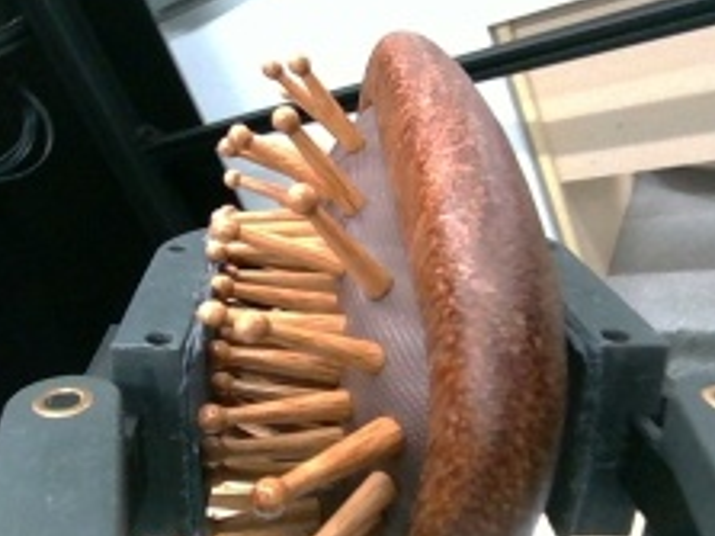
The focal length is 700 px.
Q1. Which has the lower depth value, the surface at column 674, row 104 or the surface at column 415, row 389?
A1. The surface at column 415, row 389

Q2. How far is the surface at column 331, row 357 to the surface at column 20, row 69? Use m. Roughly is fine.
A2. 1.5 metres

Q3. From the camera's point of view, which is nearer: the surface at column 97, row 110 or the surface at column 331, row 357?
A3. The surface at column 331, row 357

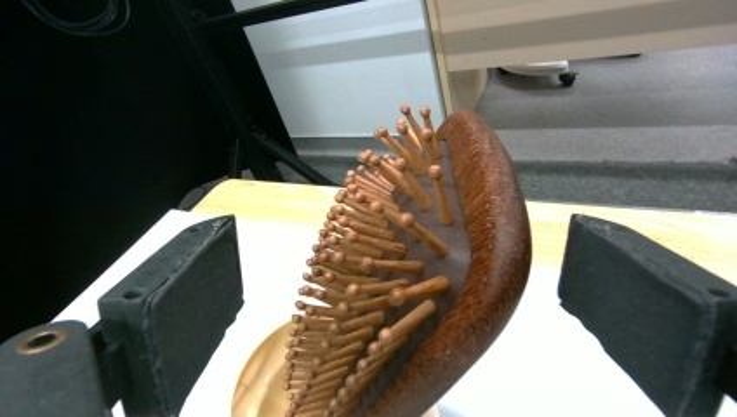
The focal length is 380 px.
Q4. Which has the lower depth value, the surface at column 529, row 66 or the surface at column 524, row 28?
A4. The surface at column 524, row 28

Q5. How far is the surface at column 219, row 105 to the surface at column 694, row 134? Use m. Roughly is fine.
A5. 1.6 metres

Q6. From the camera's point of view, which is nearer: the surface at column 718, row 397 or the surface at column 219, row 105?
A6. The surface at column 718, row 397

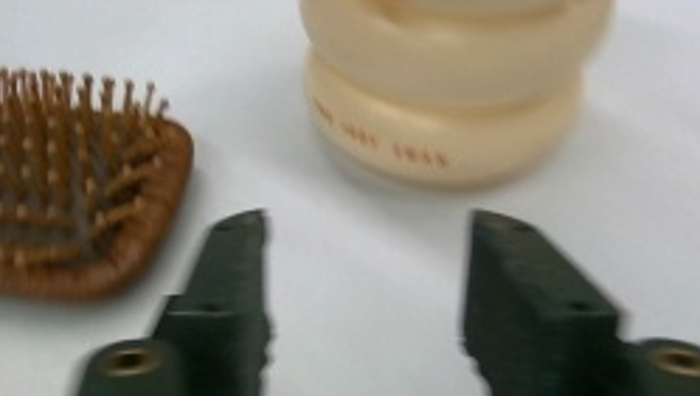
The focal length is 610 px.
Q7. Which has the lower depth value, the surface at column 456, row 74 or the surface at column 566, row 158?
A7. The surface at column 456, row 74

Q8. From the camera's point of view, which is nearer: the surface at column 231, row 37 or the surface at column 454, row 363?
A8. The surface at column 454, row 363

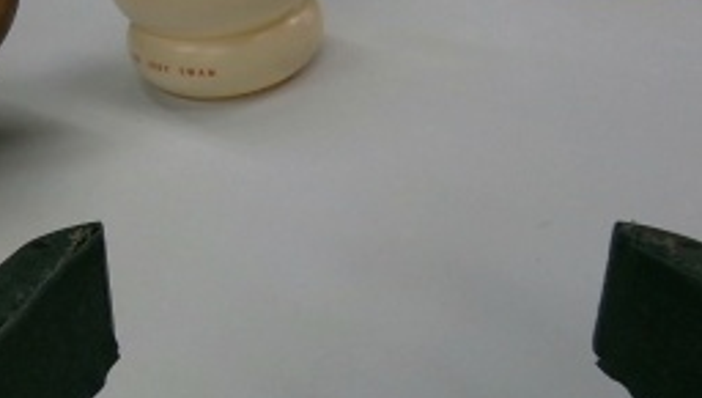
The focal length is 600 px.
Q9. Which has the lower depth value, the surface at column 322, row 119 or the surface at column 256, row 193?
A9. The surface at column 256, row 193

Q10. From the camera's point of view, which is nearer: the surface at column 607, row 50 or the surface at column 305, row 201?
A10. The surface at column 305, row 201

